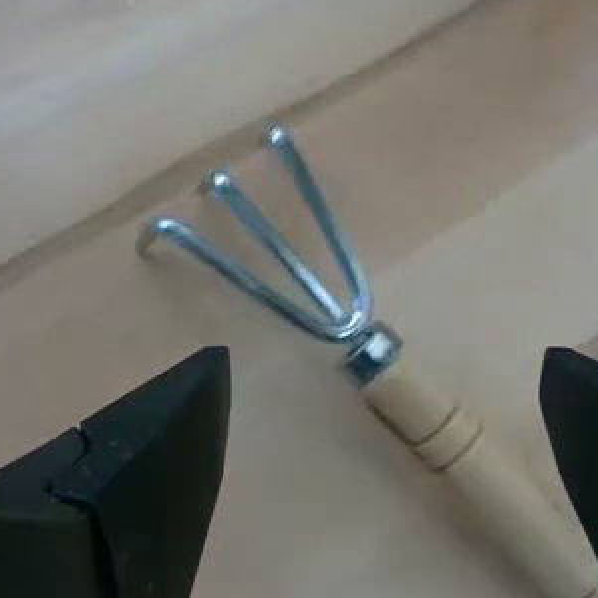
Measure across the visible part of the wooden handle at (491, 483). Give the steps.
Physical span: about 1.3 cm
Edges: (468, 505), (511, 466)
Apparent span = sqrt((511 - 468)^2 + (505 - 466)^2) = 58 px
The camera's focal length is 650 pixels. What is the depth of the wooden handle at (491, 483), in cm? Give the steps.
Distance from the camera = focal length * physical span / apparent span = 650 * 1.3 / 58 = 14.6 cm
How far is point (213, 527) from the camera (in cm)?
14.6
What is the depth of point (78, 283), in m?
0.153
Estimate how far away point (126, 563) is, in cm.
6.6
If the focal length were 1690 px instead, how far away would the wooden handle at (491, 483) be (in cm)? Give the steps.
Distance from the camera = focal length * physical span / apparent span = 1690 * 1.3 / 58 = 37.9 cm
